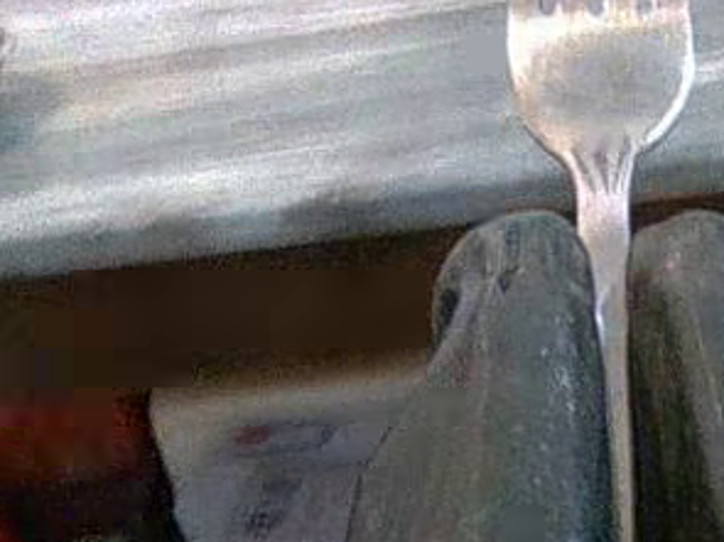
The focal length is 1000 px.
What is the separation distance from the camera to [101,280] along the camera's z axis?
38.1 cm

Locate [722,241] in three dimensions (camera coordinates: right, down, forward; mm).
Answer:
(31, -3, 83)

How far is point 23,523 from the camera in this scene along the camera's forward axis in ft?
3.53

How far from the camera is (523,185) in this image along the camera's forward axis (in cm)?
35.8

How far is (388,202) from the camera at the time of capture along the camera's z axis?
36.3 cm

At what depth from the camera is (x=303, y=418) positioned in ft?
3.21

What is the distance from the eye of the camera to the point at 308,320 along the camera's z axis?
15.67 inches

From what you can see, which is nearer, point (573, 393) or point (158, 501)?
point (573, 393)

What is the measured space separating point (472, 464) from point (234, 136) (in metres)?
0.36

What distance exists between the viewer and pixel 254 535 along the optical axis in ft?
2.88

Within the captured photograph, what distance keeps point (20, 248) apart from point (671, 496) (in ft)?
1.11

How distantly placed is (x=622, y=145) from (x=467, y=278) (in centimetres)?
3.8

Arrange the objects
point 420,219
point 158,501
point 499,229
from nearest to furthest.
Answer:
point 499,229 < point 420,219 < point 158,501

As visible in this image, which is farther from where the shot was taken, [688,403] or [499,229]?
[499,229]

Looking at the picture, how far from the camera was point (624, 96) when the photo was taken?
116 millimetres

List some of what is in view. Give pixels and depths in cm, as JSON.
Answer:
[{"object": "silver four-tined fork", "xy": [595, 11], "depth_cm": 12.2}]

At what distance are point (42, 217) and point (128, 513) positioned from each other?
0.77 meters

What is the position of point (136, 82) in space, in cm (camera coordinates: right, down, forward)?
(-10.5, -9.0, 48.6)
